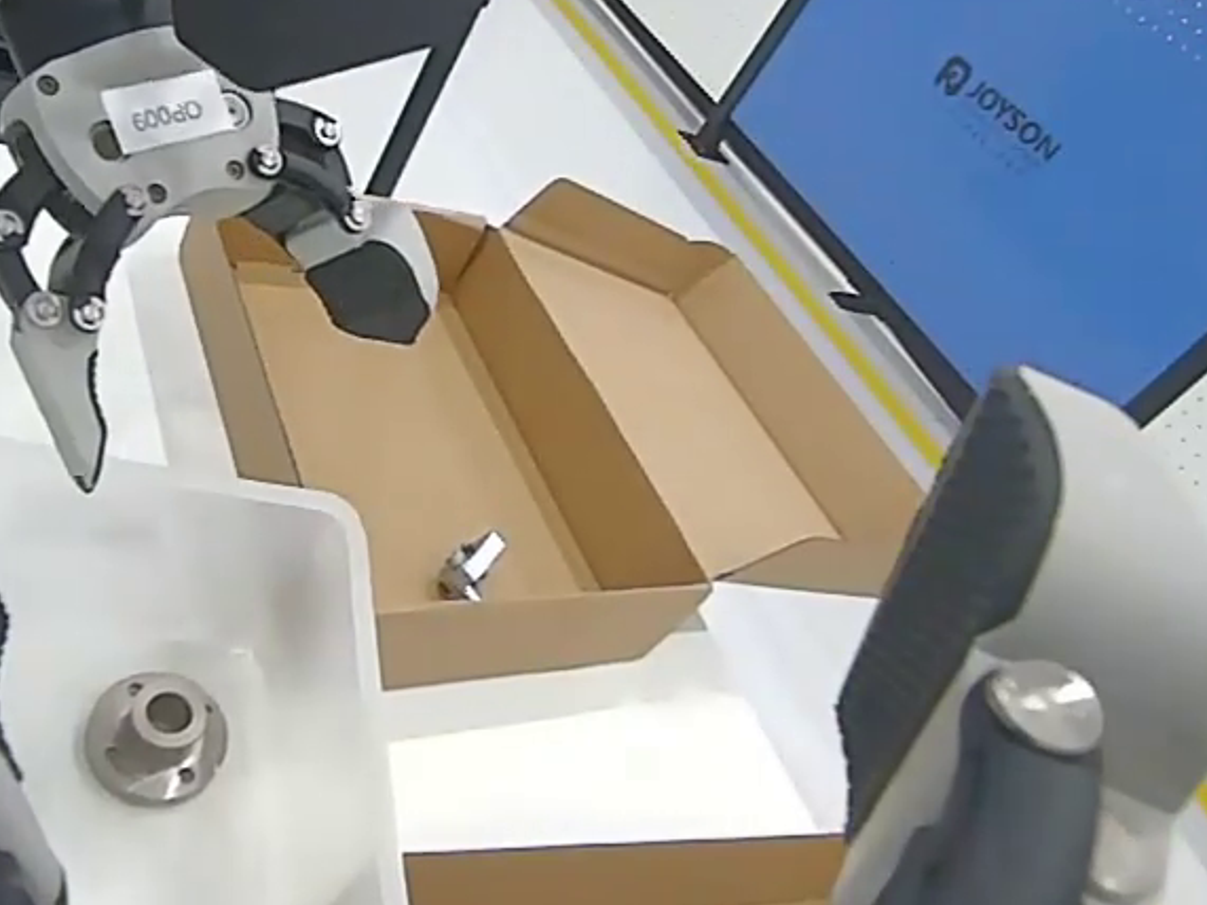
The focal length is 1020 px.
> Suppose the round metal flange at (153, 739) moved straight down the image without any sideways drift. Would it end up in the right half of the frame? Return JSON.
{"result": "no"}
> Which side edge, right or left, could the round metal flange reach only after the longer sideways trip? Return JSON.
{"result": "right"}
